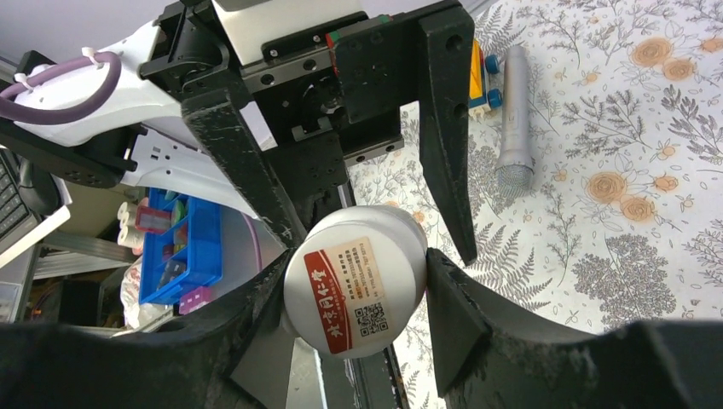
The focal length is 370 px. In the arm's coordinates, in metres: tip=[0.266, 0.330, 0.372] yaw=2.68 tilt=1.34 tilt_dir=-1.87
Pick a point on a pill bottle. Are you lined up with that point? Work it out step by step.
Pill bottle: pixel (355, 280)
Spot straight below the gripper: (546, 328)
Gap right in the picture ≈ 0.016 m (as if seen from straight overhead; perspective puts the point's pixel left of the landing spot)
Gap up in the picture ≈ -0.018 m (as if seen from straight overhead; perspective puts the point's pixel above the landing spot)
Picture right, in the arm's axes = (cos(yaw), sin(yaw)) = (cos(2.68), sin(2.68)) = (-0.895, 0.445)
Picture up, in the arm's axes = (-sin(yaw), cos(yaw)) = (-0.445, -0.895)
Move = gap right * picture right + gap up * picture up = 0.016 * (-0.895, 0.445) + (-0.018) * (-0.445, -0.895) = (-0.006, 0.023) m
New position = tip + move = (0.266, 0.330) + (-0.006, 0.023) = (0.260, 0.353) m
Length of the move = sqrt((-0.006)^2 + 0.023^2) = 0.024 m
Lined up (within 0.02 m)? 0.024 >= 0.02, so no
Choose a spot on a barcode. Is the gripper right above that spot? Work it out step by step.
Barcode: pixel (370, 314)
Spot straight below the gripper: (546, 328)
Gap right in the picture ≈ 0.016 m (as if seen from straight overhead; perspective puts the point's pixel left of the landing spot)
Gap up in the picture ≈ -0.028 m (as if seen from straight overhead; perspective puts the point's pixel above the landing spot)
Picture right, in the arm's axes = (cos(yaw), sin(yaw)) = (cos(2.68), sin(2.68)) = (-0.895, 0.445)
Picture up, in the arm's axes = (-sin(yaw), cos(yaw)) = (-0.445, -0.895)
Move = gap right * picture right + gap up * picture up = 0.016 * (-0.895, 0.445) + (-0.028) * (-0.445, -0.895) = (-0.002, 0.032) m
New position = tip + move = (0.266, 0.330) + (-0.002, 0.032) = (0.264, 0.362) m
Length of the move = sqrt((-0.002)^2 + 0.032^2) = 0.032 m
Lined up (within 0.02 m)? 0.032 >= 0.02, so no
